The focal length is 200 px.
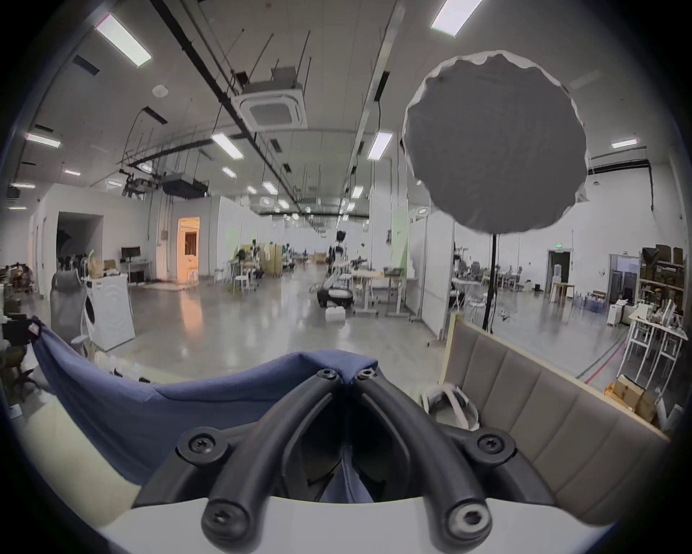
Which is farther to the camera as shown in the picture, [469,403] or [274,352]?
[274,352]

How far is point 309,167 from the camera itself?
7.439 metres

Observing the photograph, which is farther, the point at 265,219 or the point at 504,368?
the point at 265,219

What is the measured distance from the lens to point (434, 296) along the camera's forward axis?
281.7cm

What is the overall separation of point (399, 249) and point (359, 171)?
4144 millimetres

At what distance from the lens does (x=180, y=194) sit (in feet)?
16.631

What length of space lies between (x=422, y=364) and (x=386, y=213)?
4765mm

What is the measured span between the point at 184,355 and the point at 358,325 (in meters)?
2.478

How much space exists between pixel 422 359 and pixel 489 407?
1.684 metres

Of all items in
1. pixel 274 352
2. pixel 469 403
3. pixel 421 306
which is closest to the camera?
pixel 469 403

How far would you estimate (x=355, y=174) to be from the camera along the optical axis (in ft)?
21.576

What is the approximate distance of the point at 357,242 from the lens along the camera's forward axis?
7106mm

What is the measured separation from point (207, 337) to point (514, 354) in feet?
10.183

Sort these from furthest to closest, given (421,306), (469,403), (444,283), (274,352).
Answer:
1. (421,306)
2. (444,283)
3. (274,352)
4. (469,403)

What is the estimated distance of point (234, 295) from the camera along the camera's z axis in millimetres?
4624

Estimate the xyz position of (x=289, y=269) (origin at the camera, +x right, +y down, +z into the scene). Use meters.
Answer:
(-1.944, -0.282, 6.892)

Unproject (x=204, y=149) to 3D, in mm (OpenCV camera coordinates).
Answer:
(-4643, -4220, 4812)

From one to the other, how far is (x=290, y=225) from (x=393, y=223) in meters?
4.083

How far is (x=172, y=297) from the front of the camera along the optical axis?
3914 mm

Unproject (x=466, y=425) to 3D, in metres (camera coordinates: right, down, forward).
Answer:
(0.421, 0.514, 0.510)

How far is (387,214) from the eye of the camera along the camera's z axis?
5804 millimetres

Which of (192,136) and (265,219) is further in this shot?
(265,219)

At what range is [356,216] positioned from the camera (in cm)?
703.4
